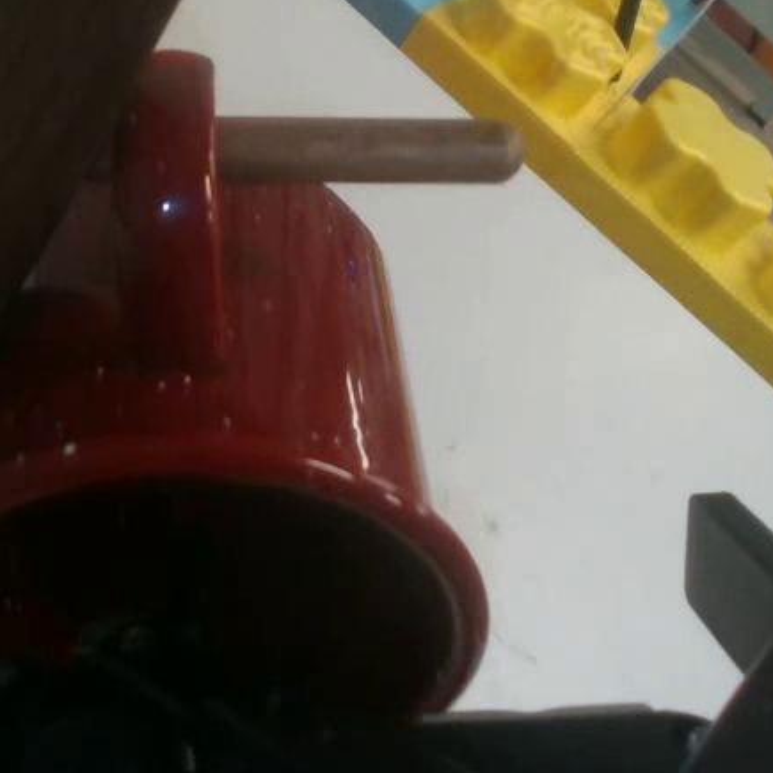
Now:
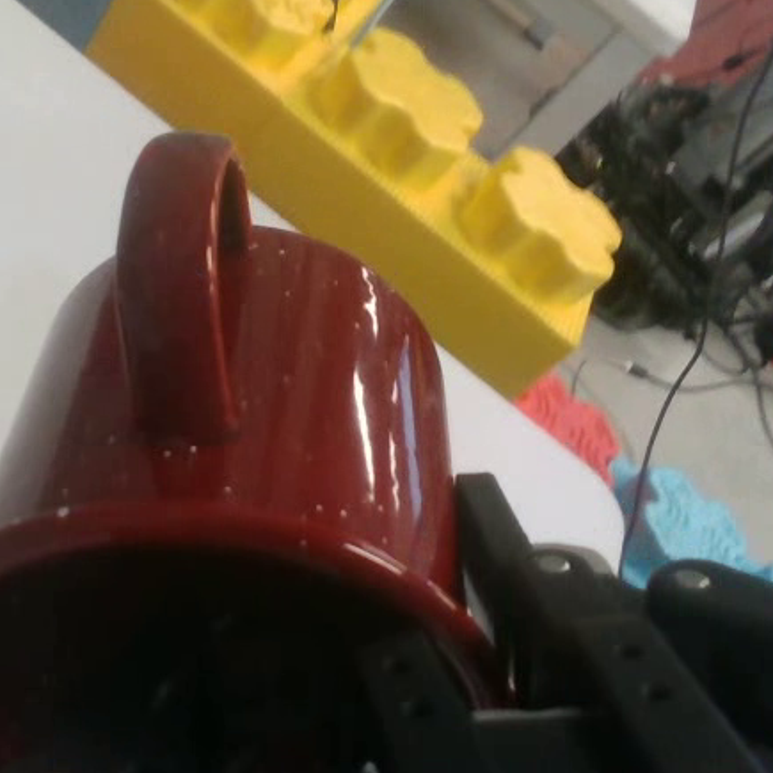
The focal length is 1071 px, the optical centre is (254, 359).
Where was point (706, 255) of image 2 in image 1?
out of view
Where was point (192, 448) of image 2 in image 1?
moved
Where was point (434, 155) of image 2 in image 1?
[738, 214]
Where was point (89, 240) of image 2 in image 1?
[455, 264]
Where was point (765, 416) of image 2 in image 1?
out of view
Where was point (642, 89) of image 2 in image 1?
out of view
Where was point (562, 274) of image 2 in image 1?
out of view
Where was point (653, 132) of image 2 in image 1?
out of view
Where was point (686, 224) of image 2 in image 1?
out of view
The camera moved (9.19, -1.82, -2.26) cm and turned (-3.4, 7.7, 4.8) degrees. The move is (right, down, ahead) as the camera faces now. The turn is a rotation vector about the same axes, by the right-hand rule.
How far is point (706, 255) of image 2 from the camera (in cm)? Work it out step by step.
In image 1: out of view, so can't triangulate
Depth ~ 202.2 cm
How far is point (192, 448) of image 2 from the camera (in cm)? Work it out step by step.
In image 1: it moved, so can't triangulate
Depth ~ 14.1 cm
